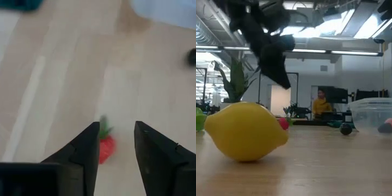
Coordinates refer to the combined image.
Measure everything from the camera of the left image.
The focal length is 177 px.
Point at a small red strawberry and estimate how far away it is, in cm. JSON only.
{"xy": [106, 148], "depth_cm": 18.6}
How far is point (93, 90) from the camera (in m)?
0.23
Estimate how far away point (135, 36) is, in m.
0.25
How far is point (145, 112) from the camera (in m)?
0.23
